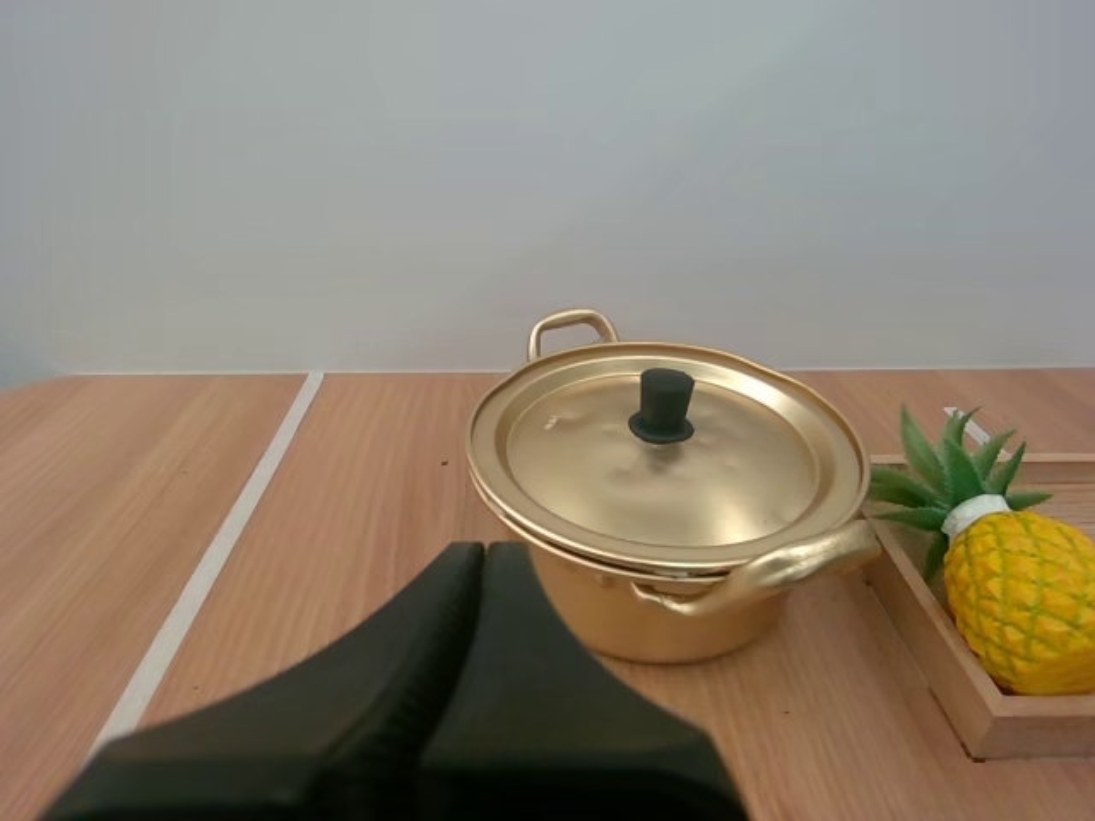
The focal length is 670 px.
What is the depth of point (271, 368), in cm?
49.2
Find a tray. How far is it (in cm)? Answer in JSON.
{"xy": [998, 726], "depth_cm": 23.2}
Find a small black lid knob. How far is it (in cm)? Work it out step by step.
Position in the image: (659, 423)
Edges: (661, 368), (661, 443)
Span in the image = 443 − 368 = 75 px
Actual span ≈ 3.2 cm
Depth = focal length × actual span / span in the image = 670 × 3.2 / 75 = 28.6 cm
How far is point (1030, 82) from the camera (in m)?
0.415
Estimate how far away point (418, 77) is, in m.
0.400
